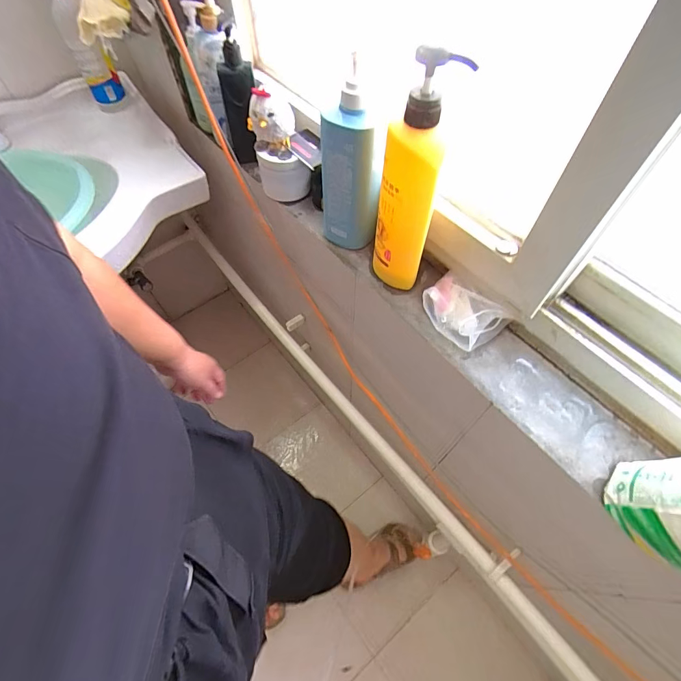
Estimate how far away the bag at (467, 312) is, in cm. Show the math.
Edges: (427, 288), (494, 338)
Real size ≈ 10.7 cm
Size in the image = √((494 - 427)² + (338 - 288)²) = 84 px
Focal length ≈ 380 px
Distance from the camera = focal length × real size / size in the image = 380 × 10.7 / 84 = 48.4 cm
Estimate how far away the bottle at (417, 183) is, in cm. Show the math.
Edges: (446, 48), (378, 279)
Real size ≈ 26.6 cm
Size in the image = √((446 - 378)² + (279 - 48)²) = 241 px
Distance from the camera = focal length × real size / size in the image = 380 × 26.6 / 241 = 41.9 cm
